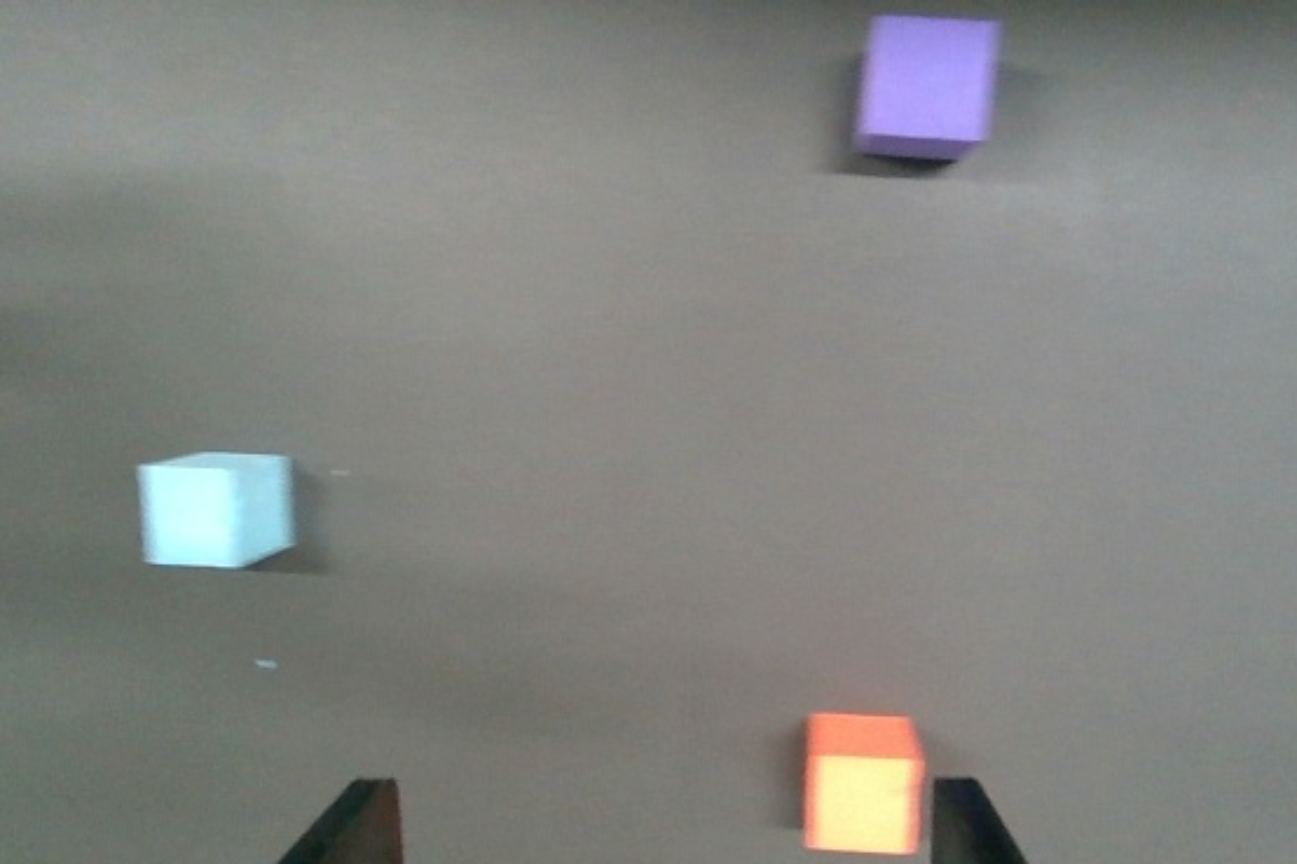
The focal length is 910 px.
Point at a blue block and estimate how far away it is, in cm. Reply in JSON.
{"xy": [218, 511], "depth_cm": 54.6}
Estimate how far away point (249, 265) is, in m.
0.579
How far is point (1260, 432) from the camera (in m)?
0.545
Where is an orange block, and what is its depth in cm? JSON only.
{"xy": [862, 785], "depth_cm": 54.7}
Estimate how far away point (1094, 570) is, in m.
0.567
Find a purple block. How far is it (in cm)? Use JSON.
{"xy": [930, 85], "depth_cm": 47.2}
